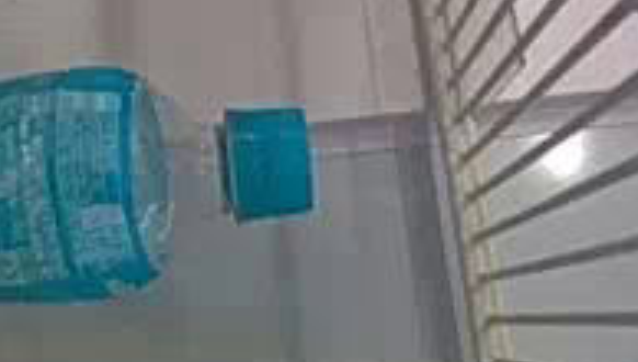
Input: The surface at 478,251: more than 120 mm from the lens or not? Write 1 for yes and 0 for no.
Output: 1
Input: Can you tell me which is farther away, the surface at 465,258 or the surface at 64,143?
Output: the surface at 465,258
Input: Need depth of the surface at 64,202 from the camera. Use millimetres.
Output: 170 mm
Input: Relative to the surface at 27,139, how far back does the surface at 274,97 sit, in millimetres?
Output: 162 mm
Input: How far does the surface at 504,208 lie from the point of view of this shot, in millimetres?
Output: 348 mm
Input: Tell me how far it is between the surface at 465,258 and the surface at 64,202. Use millimetres.
Output: 191 mm
